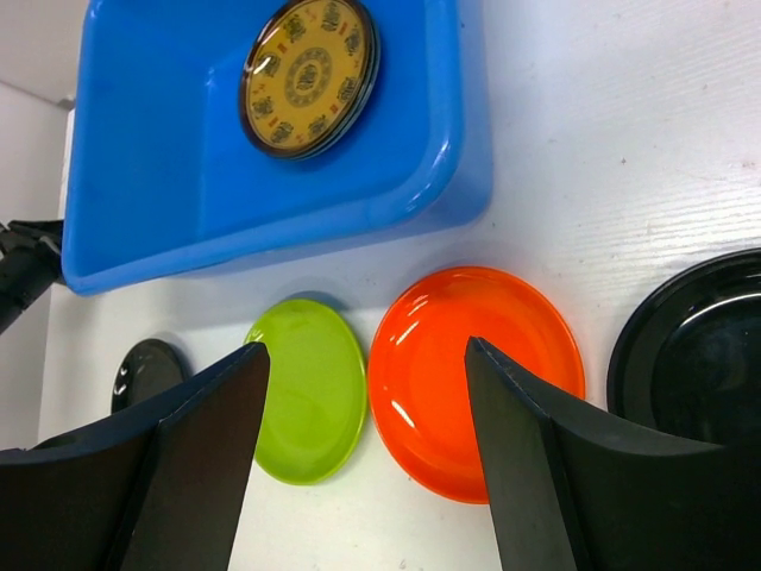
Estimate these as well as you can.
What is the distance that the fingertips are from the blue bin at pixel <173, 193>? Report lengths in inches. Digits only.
16.5
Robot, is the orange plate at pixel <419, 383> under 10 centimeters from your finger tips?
No
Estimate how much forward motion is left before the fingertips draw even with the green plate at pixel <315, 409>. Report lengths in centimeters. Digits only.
9.1
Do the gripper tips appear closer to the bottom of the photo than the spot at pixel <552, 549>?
No
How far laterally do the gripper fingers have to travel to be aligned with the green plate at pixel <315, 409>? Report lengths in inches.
1.9 to the left
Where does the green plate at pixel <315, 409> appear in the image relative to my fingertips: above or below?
Below
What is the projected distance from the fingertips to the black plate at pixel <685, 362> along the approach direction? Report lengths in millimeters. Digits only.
44
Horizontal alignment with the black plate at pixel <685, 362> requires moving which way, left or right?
right
